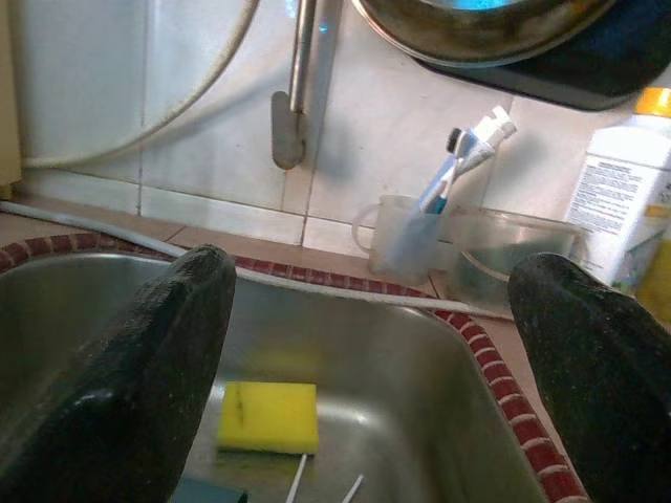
What's the camera depth reading for the surface at (188,419) in cm? A rough figure will do. Answer in a sentence.
Its depth is about 7 cm.

What's the camera depth reading for the surface at (106,157) in cm? A rough figure will do. Answer in a sentence.
Its depth is about 45 cm.

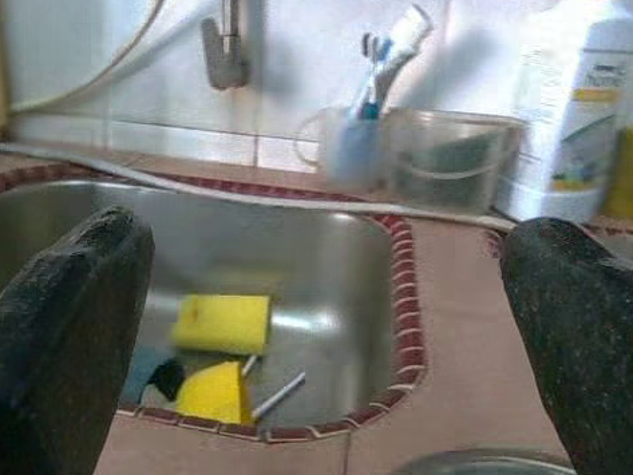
What's the camera depth reading for the surface at (458,422) in cm? A rough figure will do. Answer in a sentence.
Its depth is about 26 cm.

What's the camera depth reading for the surface at (325,258) in cm? A rough figure will do. Answer in a sentence.
Its depth is about 55 cm.

